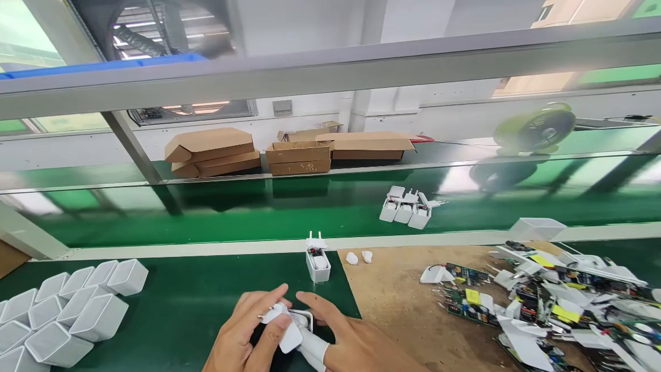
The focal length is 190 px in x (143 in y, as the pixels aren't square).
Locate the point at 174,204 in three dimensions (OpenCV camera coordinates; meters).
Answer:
(-0.775, 0.128, 0.784)

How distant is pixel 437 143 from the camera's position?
1256 millimetres

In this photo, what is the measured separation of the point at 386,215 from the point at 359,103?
5.671 ft

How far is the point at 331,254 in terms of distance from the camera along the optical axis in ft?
1.411

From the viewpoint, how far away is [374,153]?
3.087ft

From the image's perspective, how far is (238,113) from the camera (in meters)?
1.860

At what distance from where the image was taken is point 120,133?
47.5 centimetres

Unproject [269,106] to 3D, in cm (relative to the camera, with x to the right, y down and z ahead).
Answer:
(-62.1, -110.5, 182.2)

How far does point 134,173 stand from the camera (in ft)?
3.055

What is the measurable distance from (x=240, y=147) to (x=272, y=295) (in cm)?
67.9

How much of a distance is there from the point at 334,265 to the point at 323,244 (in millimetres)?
75

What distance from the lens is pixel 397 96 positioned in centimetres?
174.7

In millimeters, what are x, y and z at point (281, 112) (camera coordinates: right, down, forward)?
(-511, -1052, 1920)

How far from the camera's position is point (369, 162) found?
0.977m

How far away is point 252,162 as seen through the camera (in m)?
0.794
